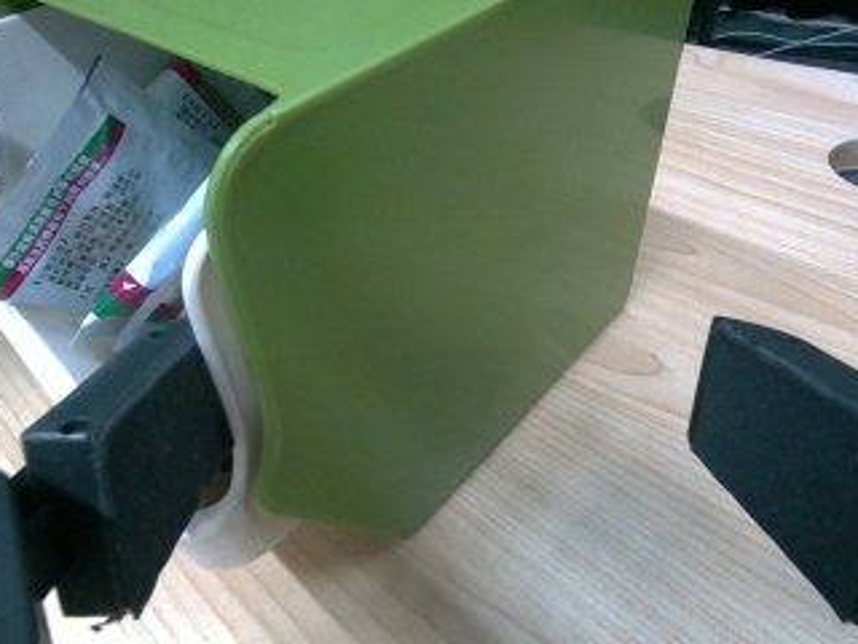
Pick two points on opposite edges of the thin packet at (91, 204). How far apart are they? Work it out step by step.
True size ≈ 6.8 cm
Endpoints: (23, 304), (160, 105)
Size in pixels = √((160 − 23)² + (304 − 105)²) = 242 px
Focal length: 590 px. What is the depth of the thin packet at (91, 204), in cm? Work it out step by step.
Depth = focal length × true size ÷ size in pixels = 590 × 6.8 ÷ 242 = 16.6 cm
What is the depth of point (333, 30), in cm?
8.9
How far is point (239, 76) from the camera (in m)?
0.080
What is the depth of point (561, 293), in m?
0.162
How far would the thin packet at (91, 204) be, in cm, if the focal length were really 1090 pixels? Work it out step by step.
Depth = focal length × true size ÷ size in pixels = 1090 × 6.8 ÷ 242 = 30.6 cm
